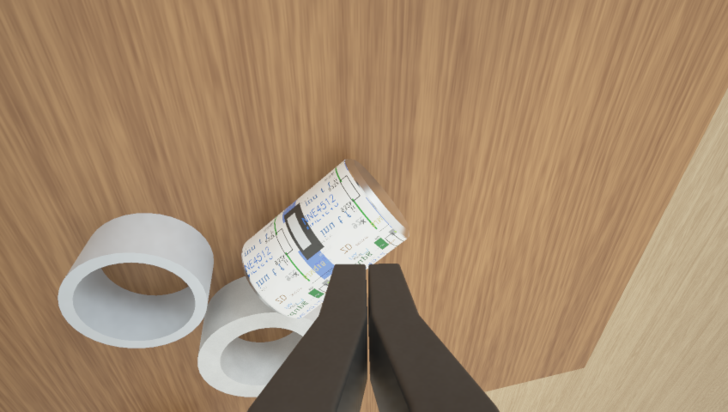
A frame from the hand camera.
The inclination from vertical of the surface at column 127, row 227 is 0 degrees.
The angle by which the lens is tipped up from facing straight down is 35 degrees.
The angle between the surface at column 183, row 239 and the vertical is 0 degrees.
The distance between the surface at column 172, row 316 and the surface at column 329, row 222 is 6 inches.
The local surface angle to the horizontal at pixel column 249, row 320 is 2 degrees.
